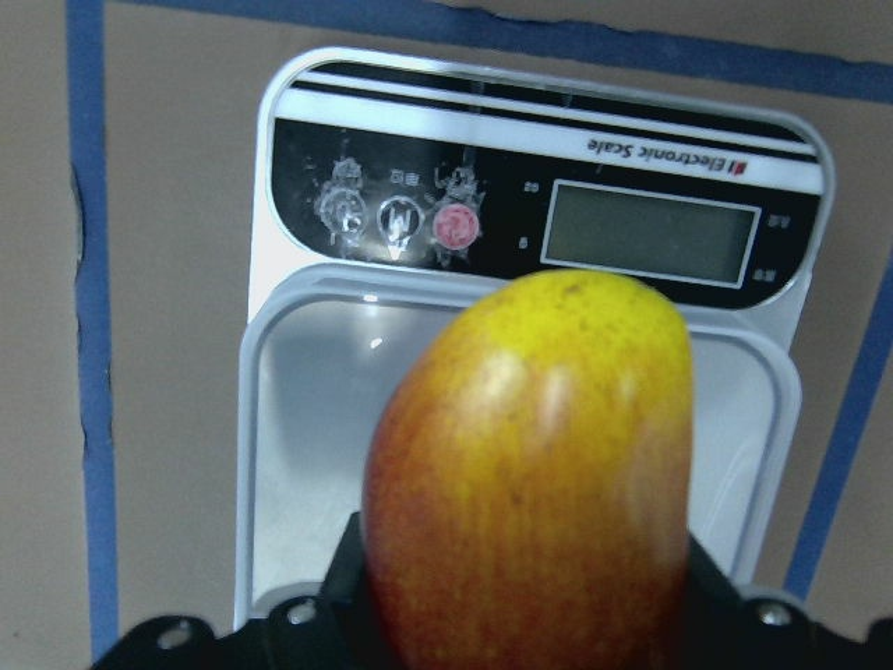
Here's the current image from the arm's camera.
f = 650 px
width of the gray screen in scene: 2.1 centimeters.
measured distance the mango at (539, 461) to the round buttons at (396, 221): 8.5 centimeters.
the round buttons depth (from camera): 17.2 centimeters.
length of the gray screen: 5.6 centimeters.
